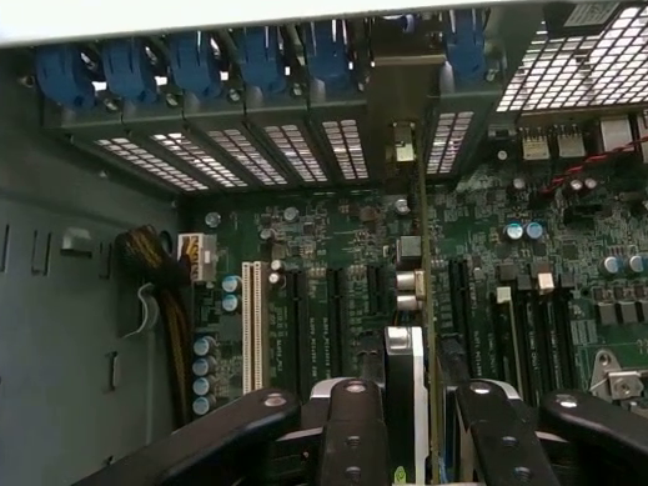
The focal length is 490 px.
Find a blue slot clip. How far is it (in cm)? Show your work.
Pixel: (194, 68)
Opposite edges: (171, 69), (217, 61)
Span in the image = sqrt((217 - 171)^2 + (69 - 61)^2) = 47 px
True span ≈ 1.3 cm
Depth = focal length * true span / span in the image = 490 * 1.3 / 47 = 13.6 cm
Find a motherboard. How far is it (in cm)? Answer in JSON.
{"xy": [631, 260], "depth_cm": 23.9}
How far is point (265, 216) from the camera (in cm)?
25.8
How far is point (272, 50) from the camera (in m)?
0.14
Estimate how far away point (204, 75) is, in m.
0.15
